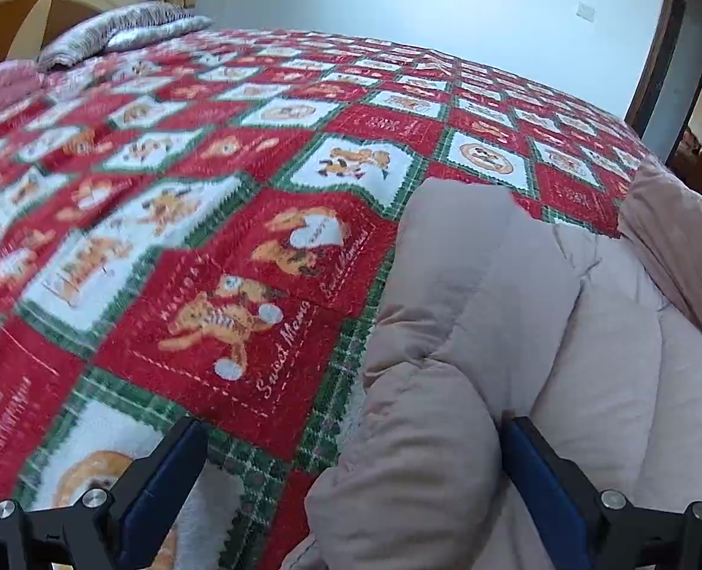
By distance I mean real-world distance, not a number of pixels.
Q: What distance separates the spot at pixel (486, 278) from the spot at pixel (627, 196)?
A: Roughly 21.5 centimetres in a straight line.
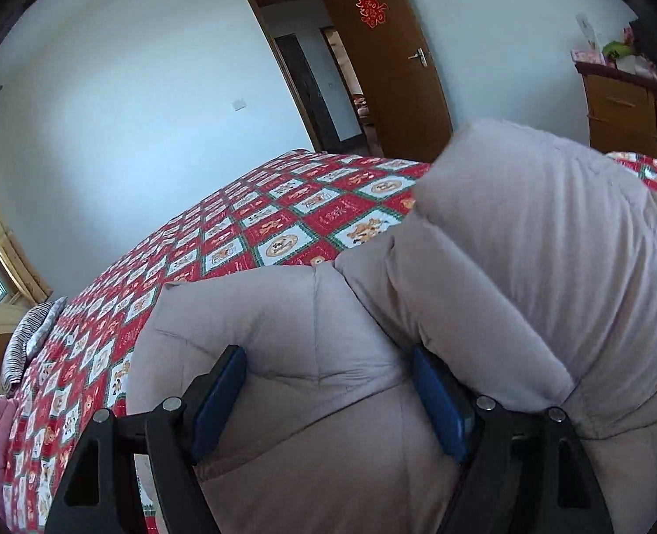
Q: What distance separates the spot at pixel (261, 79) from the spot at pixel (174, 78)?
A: Roughly 68.2 centimetres in a straight line.
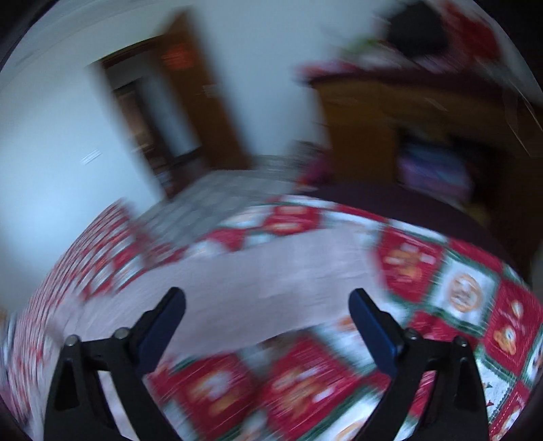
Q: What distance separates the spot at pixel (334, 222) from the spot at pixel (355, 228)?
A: Roughly 3.4 centimetres in a straight line.
